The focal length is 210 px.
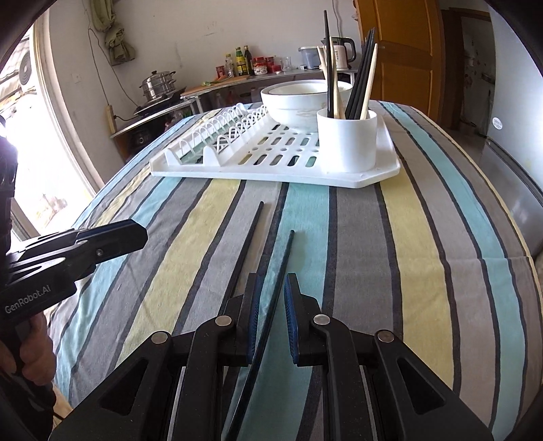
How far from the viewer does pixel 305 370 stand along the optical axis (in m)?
0.104

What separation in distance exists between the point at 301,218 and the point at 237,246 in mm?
62

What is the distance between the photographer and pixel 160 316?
5.58 inches

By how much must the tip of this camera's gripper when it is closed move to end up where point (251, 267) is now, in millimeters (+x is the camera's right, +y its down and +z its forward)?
(-16, -5, 33)

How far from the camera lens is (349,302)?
0.130 metres

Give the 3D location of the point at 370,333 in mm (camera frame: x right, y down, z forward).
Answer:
(65, 68, 112)

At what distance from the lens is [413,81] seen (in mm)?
996

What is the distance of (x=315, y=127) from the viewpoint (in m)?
0.293

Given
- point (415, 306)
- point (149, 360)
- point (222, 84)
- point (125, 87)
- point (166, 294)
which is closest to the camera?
point (149, 360)

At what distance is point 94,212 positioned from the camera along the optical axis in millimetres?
288

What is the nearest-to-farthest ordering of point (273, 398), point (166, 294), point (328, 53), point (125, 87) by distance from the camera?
1. point (273, 398)
2. point (166, 294)
3. point (328, 53)
4. point (125, 87)

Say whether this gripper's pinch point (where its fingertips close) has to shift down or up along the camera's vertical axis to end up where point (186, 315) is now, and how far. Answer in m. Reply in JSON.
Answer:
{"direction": "down", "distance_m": 0.030}

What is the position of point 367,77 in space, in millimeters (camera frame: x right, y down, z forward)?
(120, -185, 186)

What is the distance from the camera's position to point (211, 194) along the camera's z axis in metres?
0.242

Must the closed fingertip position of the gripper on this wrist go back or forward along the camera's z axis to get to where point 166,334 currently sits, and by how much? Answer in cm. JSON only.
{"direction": "back", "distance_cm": 6.2}

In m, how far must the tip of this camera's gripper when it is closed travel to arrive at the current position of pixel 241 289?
0.032

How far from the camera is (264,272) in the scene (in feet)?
0.518

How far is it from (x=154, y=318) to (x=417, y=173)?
0.325 metres

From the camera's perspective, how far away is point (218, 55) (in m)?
1.181

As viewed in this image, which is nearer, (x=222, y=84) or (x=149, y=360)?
(x=149, y=360)

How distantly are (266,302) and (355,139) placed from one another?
0.170 meters

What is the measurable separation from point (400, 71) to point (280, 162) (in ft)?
5.153

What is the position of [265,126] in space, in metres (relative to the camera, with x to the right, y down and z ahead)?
(-0.009, -0.193, 0.363)

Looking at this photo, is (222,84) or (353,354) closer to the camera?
(353,354)

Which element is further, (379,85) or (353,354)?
(379,85)

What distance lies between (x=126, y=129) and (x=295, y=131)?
1.437 meters

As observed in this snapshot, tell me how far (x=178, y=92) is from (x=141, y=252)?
1441mm
